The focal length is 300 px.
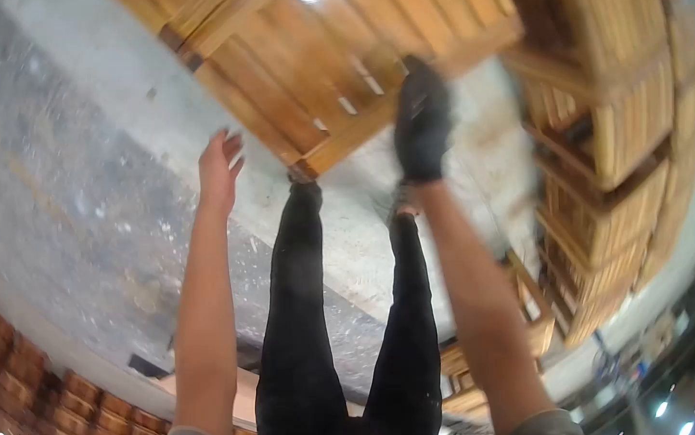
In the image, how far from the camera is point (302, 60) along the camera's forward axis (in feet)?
1.225

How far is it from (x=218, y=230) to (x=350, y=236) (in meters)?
0.796

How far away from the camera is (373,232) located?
1166mm

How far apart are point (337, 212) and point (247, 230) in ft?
1.165

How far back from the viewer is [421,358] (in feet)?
1.828

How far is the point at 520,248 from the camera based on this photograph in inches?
52.47

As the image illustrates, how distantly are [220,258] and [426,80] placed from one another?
1.175 ft

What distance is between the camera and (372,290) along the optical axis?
4.577 ft

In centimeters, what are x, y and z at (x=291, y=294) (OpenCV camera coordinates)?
(-10.4, 14.8, 54.6)

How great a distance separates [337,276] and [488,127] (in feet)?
2.850

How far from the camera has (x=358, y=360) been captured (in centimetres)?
176.2

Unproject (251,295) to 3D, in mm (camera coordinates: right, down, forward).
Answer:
(-433, 365, 1283)

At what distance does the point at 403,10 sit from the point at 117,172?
1.096 meters

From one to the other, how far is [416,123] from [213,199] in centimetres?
29.2

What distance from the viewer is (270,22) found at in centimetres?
33.3

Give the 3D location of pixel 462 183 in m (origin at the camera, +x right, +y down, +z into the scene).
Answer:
(0.440, -0.124, 1.064)

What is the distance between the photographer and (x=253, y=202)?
1020 mm

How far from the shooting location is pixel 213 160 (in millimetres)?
406
